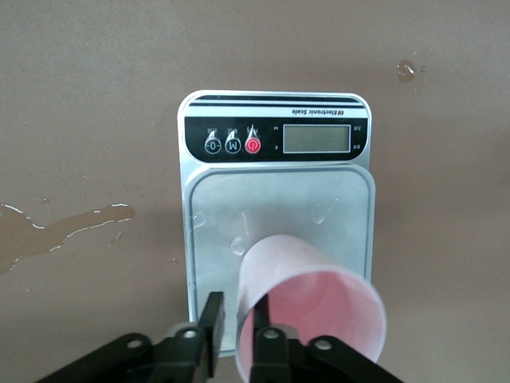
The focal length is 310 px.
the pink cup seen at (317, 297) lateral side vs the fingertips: right
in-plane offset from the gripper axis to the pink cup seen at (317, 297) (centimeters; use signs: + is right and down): [5.5, 2.0]
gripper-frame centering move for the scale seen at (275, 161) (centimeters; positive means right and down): [2.3, -8.1]
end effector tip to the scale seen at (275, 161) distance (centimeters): 11.0
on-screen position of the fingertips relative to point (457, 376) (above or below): above
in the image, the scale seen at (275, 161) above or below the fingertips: above
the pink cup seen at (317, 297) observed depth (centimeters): 23.1
